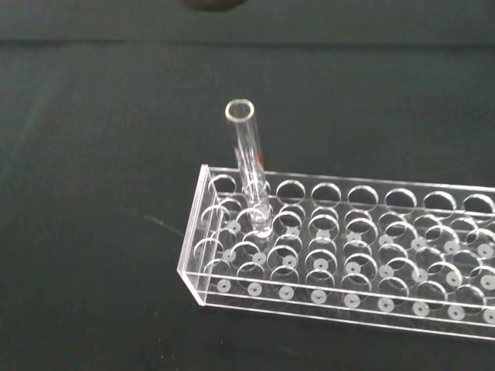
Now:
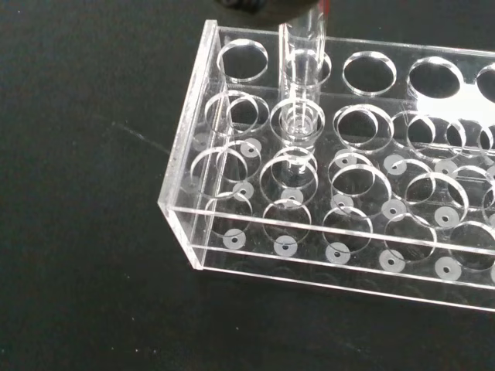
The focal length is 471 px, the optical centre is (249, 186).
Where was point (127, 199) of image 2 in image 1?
[156, 263]
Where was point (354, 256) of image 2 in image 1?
[296, 294]
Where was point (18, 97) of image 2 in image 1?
[84, 198]
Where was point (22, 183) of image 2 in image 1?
[90, 255]
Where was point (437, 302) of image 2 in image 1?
[345, 321]
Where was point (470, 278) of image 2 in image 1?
[364, 306]
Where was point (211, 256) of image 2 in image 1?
[210, 297]
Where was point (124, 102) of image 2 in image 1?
[151, 199]
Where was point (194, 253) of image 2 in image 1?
[199, 296]
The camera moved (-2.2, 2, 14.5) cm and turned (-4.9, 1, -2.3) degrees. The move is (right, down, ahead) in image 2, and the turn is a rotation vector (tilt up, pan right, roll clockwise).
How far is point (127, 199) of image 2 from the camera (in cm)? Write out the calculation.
In image 1: (156, 263)
Lens distortion: small
Without the rotation = (156, 263) rotated by (4.9, -1, 2.3) degrees = (146, 218)
Disparity in x = 146 - 127 = 19 px
Pixels from centre = 146 - 249 = -103 px
Depth = (focal length · move right - pixels from centre · move ahead) / disparity = (471 · (-2.2) - (-103) · 14.5) / 19 = (-1036.2 - (-1493.5)) / 19 = 457.3 / 19 = 24.1 cm
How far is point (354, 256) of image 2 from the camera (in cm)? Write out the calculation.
In image 1: (296, 294)
Lens distortion: small
Without the rotation = (296, 294) rotated by (4.9, -1, 2.3) degrees = (284, 254)
Disparity in x = 284 - 354 = -70 px
Pixels from centre = 284 - 249 = 35 px
Depth = (focal length · move right - pixels from centre · move ahead) / disparity = (471 · (-2.2) - 35 · 14.5) / (-70) = (-1036.2 - 507.5) / (-70) = -1543.7 / (-70) = 22.1 cm
